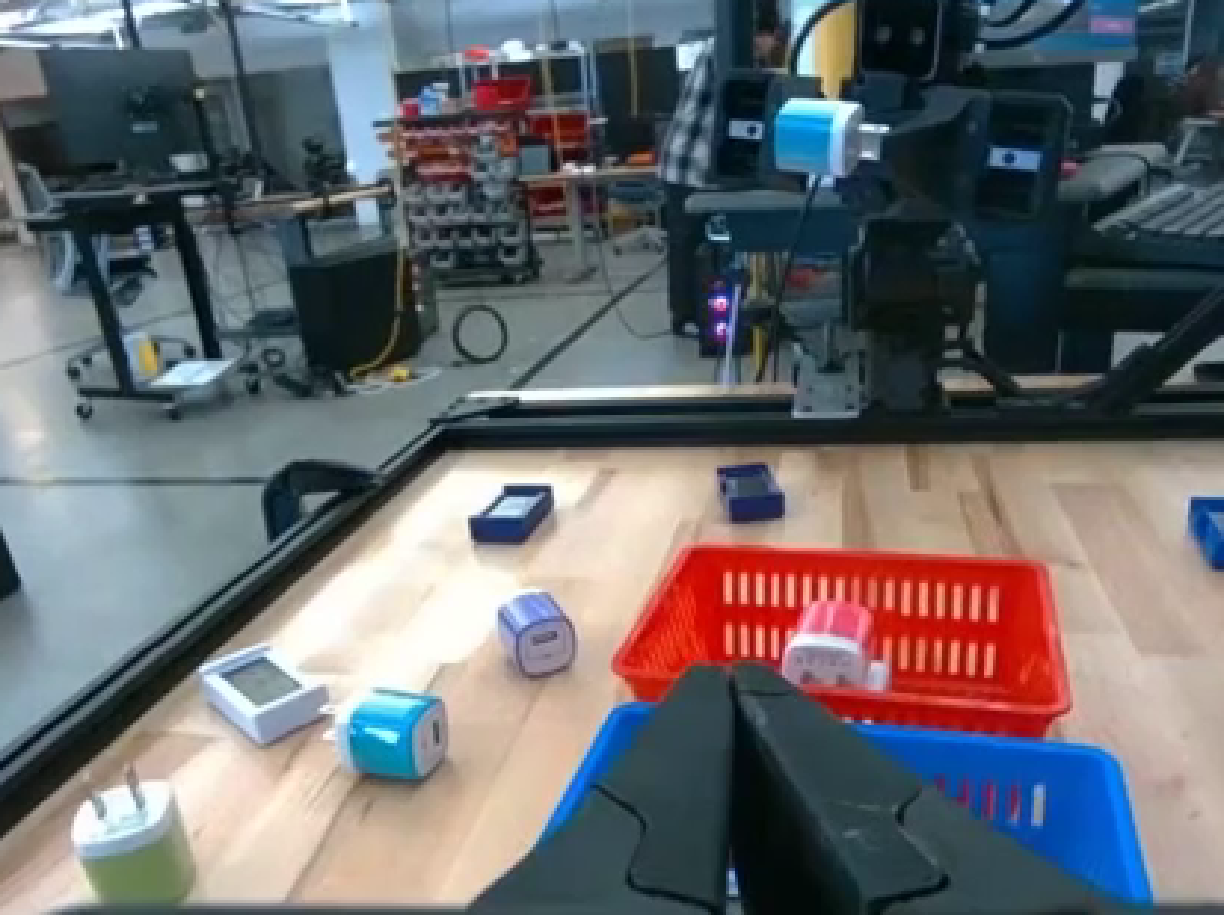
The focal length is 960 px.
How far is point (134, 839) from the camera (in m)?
0.316
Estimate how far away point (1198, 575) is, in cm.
48.6
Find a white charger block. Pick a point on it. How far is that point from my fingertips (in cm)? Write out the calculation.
Where the fingertips would meet: at (728, 700), depth ~ 11.0 cm
White charger block: at (259, 691), depth ~ 42.9 cm
Forward = object depth - fingertip depth = 42.9 - 11.0 = 31.9 cm
Right of the fingertips ~ -18.1 cm
Down from the fingertips ~ 5.2 cm
Straight-line distance = sqrt(forward**2 + right**2 + down**2) = sqrt(31.9**2 + (-18.1)**2 + 5.2**2) = 37.0 cm
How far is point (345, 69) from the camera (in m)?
4.615
